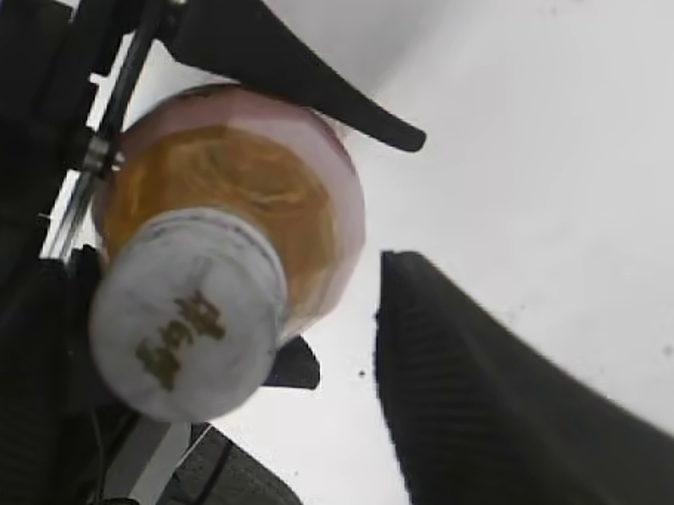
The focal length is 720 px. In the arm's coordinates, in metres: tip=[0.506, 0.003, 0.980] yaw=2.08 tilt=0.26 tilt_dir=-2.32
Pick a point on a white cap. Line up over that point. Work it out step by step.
White cap: pixel (190, 302)
Going straight down, the gripper lands at: (224, 310)
Offset right in the picture ≈ -0.005 m
Offset up in the picture ≈ 0.003 m
Picture right, in the arm's axes = (cos(yaw), sin(yaw)) = (cos(2.08), sin(2.08)) = (-0.487, 0.873)
Picture up, in the arm's axes = (-sin(yaw), cos(yaw)) = (-0.873, -0.487)
Move = offset right × picture right + offset up × picture up = -0.005 × (-0.487, 0.873) + 0.003 × (-0.873, -0.487) = (0.000, -0.006) m
New position = tip + move = (0.506, 0.003) + (0.000, -0.006) = (0.506, -0.003) m
Distance to move = √(0.000² + (-0.006)²) = 0.006 m
Lined up to begin with (within 0.02 m)? 0.006 < 0.02, so yes
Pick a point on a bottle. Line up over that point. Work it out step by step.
Bottle: pixel (230, 213)
Going straight down, the gripper lands at: (224, 310)
Offset right in the picture ≈ 0.001 m
Offset up in the picture ≈ 0.013 m
Picture right, in the arm's axes = (cos(yaw), sin(yaw)) = (cos(2.08), sin(2.08)) = (-0.487, 0.873)
Picture up, in the arm's axes = (-sin(yaw), cos(yaw)) = (-0.873, -0.487)
Move = offset right × picture right + offset up × picture up = 0.001 × (-0.487, 0.873) + 0.013 × (-0.873, -0.487) = (-0.012, -0.005) m
New position = tip + move = (0.506, 0.003) + (-0.012, -0.005) = (0.494, -0.002) m
Distance to move = √((-0.012)² + (-0.005)²) = 0.013 m
Lined up to begin with (within 0.02 m)? 0.013 < 0.02, so yes
